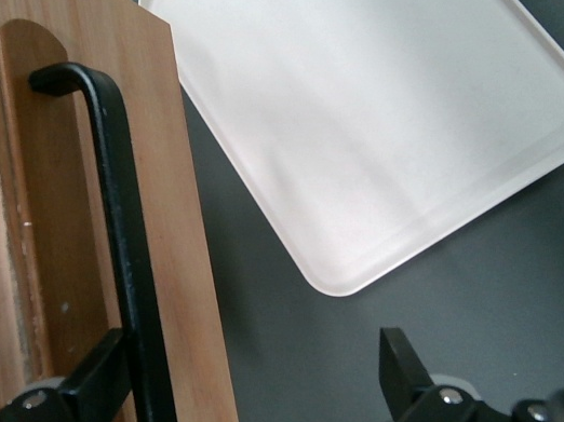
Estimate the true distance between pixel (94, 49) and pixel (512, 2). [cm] 30.6 centimetres
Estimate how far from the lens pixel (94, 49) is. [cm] 18.5 centimetres
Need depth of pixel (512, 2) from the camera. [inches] 12.3 inches
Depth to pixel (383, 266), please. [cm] 36.7 centimetres
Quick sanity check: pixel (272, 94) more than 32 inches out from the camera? no
